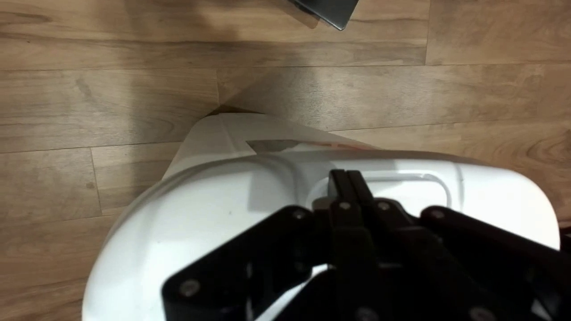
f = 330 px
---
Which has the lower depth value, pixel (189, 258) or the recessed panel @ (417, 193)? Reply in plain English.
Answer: The nearer one is pixel (189, 258).
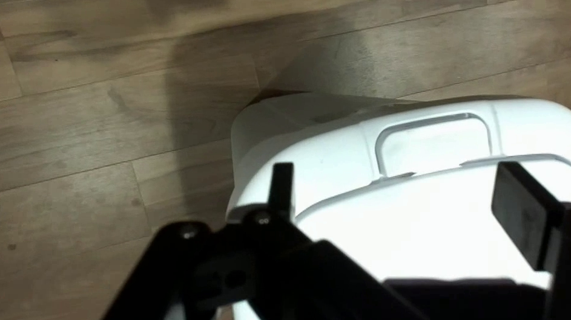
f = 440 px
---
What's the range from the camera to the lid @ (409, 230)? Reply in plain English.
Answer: Looks like 30.6 cm.
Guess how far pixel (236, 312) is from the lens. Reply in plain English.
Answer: About 31.0 cm from the camera.
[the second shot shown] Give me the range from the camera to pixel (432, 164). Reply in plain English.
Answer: Estimated at 30.5 cm.
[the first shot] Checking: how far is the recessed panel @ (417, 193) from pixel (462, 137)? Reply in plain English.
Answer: Close to 82.4 cm.
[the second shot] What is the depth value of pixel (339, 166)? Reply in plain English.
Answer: 29.3 cm from the camera.
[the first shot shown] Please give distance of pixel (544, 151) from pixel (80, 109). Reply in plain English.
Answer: It comes to 122.5 cm.
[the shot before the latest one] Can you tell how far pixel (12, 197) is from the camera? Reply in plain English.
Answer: 64.3 cm, roughly.
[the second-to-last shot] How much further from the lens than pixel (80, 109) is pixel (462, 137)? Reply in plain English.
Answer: I'd say 25.4 cm.
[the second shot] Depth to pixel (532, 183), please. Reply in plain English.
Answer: Looks like 13.7 cm.
